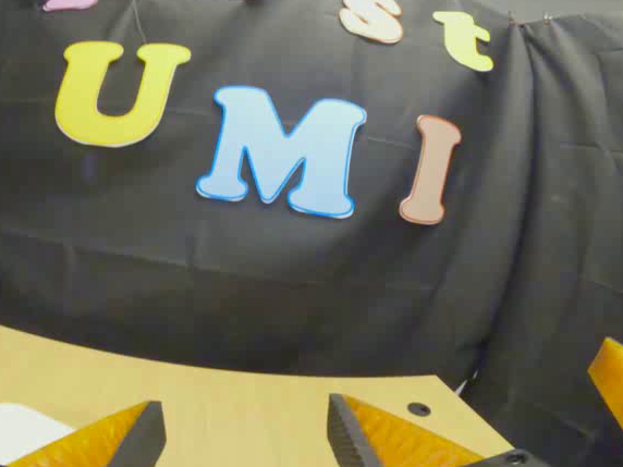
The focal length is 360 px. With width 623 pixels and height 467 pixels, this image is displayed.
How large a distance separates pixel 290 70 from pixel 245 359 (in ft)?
2.132

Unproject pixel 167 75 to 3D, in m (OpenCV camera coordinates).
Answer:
(-0.252, -0.339, 0.546)

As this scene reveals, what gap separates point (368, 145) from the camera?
66.2 cm

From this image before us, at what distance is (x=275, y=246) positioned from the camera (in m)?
0.625

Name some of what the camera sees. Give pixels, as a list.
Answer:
- wooden table (224, 412)

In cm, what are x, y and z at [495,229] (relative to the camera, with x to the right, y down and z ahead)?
(44.0, -1.5, 74.9)

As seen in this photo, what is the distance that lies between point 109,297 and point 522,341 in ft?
2.981

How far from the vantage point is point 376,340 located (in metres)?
0.692

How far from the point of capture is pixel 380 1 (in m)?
0.660

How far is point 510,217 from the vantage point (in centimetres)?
75.8

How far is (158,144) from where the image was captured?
1.838ft

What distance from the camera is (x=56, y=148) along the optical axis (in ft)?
1.656

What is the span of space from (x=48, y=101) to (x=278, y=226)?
54.0cm

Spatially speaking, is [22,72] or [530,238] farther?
[530,238]

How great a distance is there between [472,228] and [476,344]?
1.050 ft

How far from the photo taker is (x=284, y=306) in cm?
64.1
